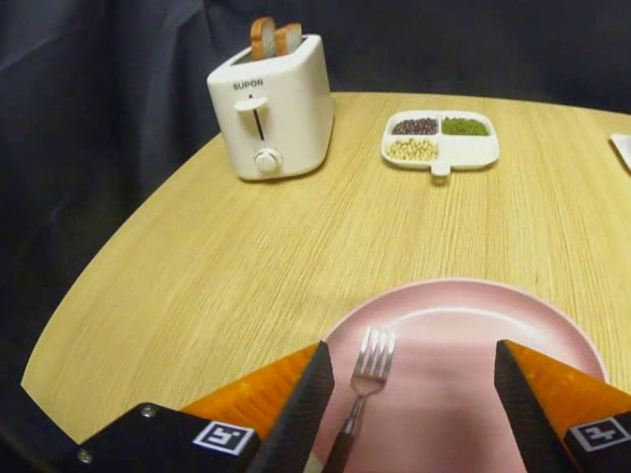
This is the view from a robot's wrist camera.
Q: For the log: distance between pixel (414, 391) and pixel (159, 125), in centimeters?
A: around 89.2 cm
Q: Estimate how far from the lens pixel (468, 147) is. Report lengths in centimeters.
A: around 41.4 cm
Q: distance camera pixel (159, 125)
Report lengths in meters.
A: around 0.825 m
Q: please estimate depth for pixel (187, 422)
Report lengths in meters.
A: around 0.085 m
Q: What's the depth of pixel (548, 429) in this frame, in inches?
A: around 2.7 in
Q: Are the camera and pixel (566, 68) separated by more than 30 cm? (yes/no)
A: yes
